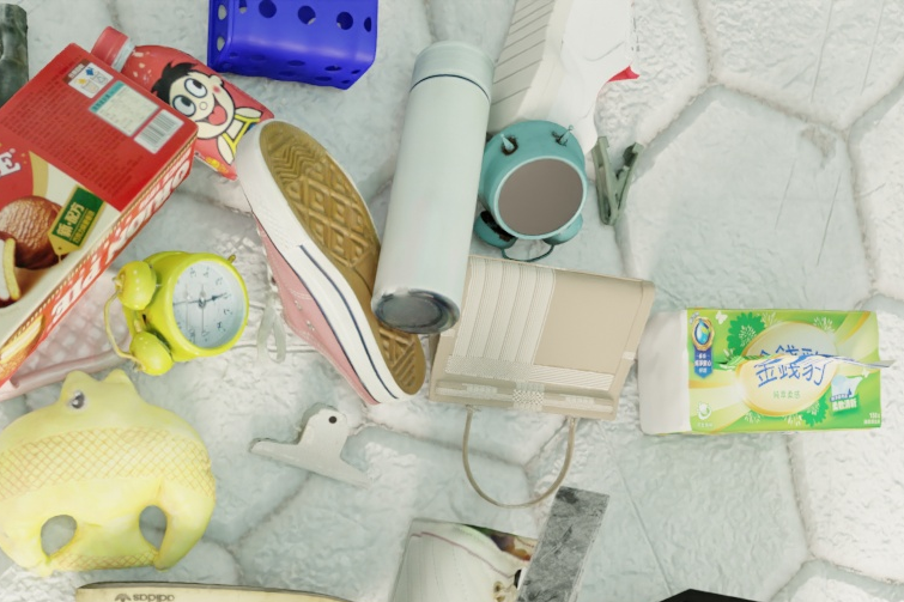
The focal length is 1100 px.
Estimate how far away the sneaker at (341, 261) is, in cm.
82.9
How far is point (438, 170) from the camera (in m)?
0.801
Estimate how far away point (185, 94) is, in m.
0.787
